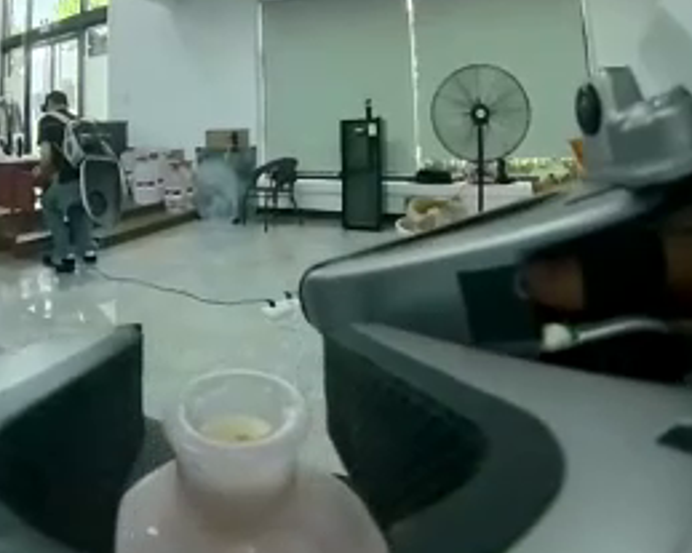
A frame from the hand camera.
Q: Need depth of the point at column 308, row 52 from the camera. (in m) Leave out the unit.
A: 4.130
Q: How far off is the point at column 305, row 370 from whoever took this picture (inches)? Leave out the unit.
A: 72.9
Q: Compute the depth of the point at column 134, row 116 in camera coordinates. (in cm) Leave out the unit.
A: 468.8
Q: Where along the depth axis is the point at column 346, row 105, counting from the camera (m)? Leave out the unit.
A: 4.315
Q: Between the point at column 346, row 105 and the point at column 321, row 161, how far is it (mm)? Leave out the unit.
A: 716
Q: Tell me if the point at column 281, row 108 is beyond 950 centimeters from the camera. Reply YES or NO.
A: NO.
